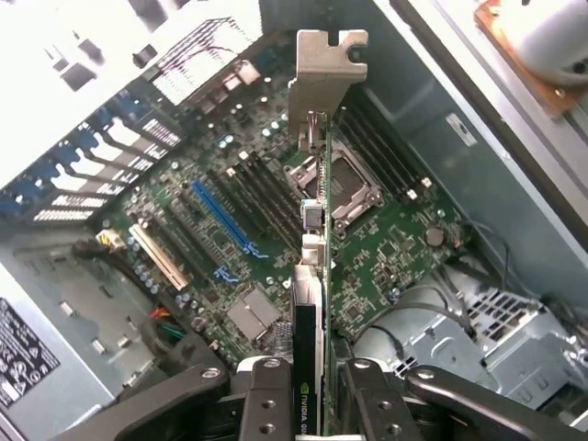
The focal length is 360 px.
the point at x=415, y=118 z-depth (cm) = 34.6
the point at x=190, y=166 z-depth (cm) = 39.9
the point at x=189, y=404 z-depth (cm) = 8.8
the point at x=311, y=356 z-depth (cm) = 12.7
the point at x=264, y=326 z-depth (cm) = 39.5
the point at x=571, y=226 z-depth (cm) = 25.6
